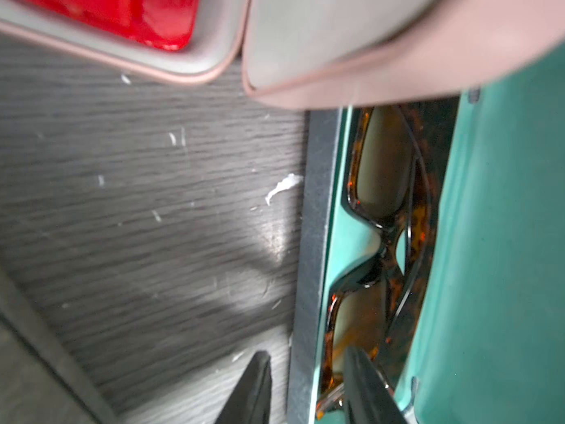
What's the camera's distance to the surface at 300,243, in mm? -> 100 millimetres
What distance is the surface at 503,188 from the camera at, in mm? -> 88 millimetres
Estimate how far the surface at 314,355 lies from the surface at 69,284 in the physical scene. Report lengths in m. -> 0.078 metres
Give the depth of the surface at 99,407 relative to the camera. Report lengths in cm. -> 8.4 centimetres
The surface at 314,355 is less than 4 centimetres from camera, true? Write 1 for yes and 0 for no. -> 0
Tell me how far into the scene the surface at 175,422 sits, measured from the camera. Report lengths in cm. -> 9.9 centimetres
